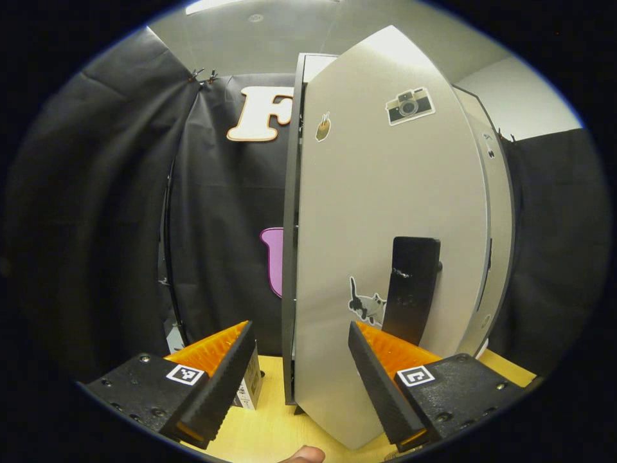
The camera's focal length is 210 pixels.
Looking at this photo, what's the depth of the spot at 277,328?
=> 65.9 cm
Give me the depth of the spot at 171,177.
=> 55.0 cm
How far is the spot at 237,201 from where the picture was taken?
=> 62.4 cm
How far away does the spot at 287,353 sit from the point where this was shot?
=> 30.2 cm
